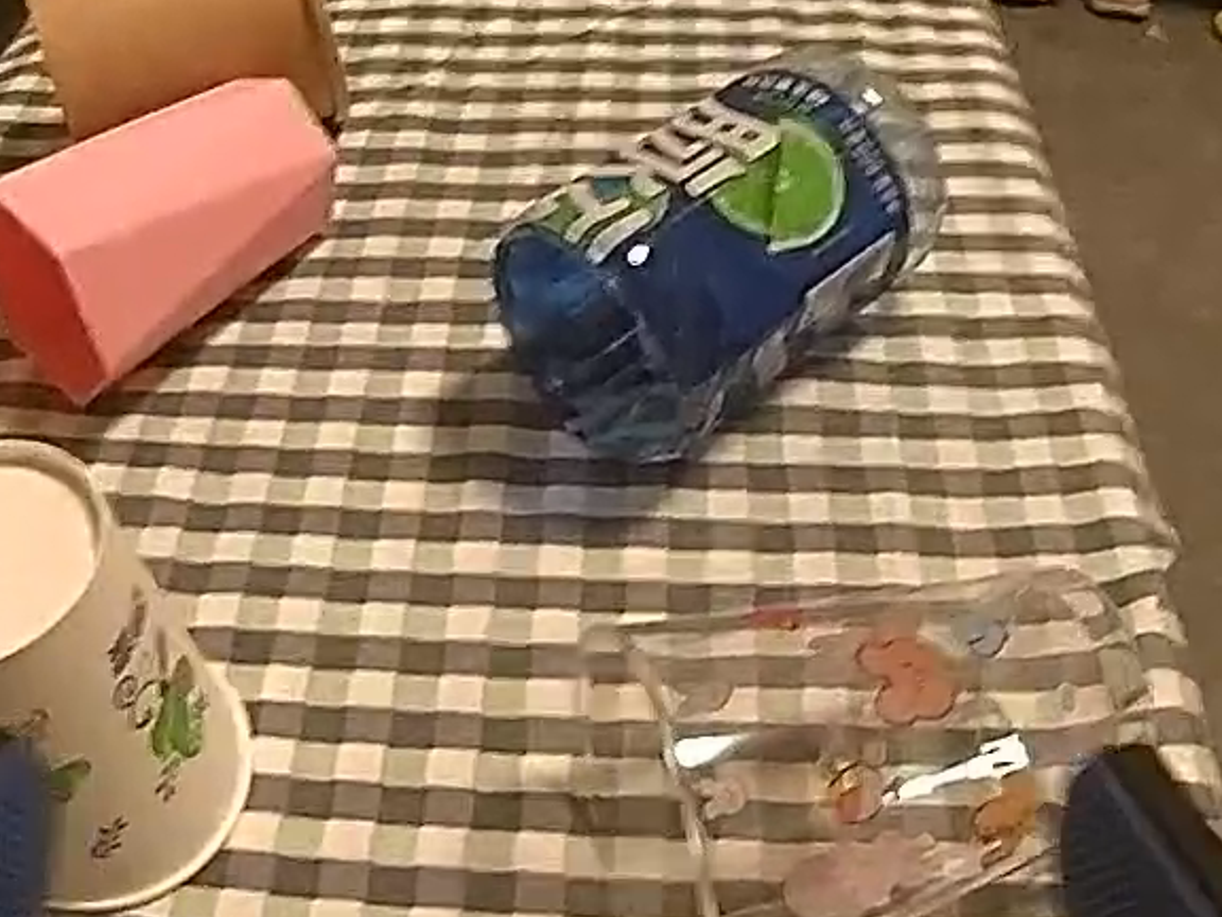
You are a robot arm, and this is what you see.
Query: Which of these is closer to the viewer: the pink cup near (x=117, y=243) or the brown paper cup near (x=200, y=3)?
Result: pink cup
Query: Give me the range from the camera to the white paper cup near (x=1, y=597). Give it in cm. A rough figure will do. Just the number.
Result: 21
